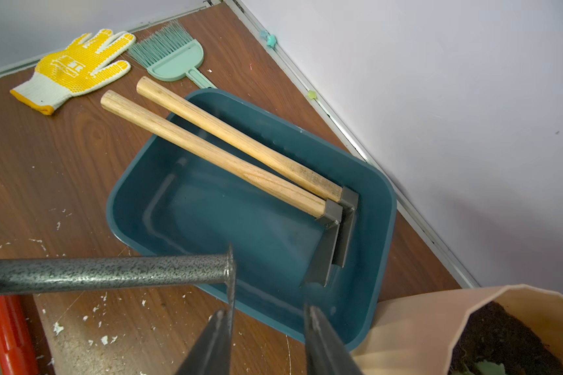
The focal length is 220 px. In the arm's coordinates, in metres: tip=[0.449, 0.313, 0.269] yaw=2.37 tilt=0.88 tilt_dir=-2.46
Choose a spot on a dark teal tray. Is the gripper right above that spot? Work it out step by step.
Dark teal tray: pixel (207, 204)
Going straight down, the gripper lands at: (243, 309)
Offset right in the image ≈ -0.060 m
Offset up in the image ≈ 0.143 m
Image right, in the arm's axes = (cos(yaw), sin(yaw)) = (cos(2.37), sin(2.37)) = (-0.717, 0.697)
Image up, in the arm's axes = (-sin(yaw), cos(yaw)) = (-0.697, -0.717)
Move = offset right × image right + offset up × image up = -0.060 × (-0.717, 0.697) + 0.143 × (-0.697, -0.717) = (-0.057, -0.144) m
Target = tip + move = (0.449, 0.313) + (-0.057, -0.144) = (0.392, 0.169) m
Length of the move = √((-0.057)² + (-0.144)²) = 0.155 m
Lined up (within 0.02 m)? 0.155 ≥ 0.02, so no
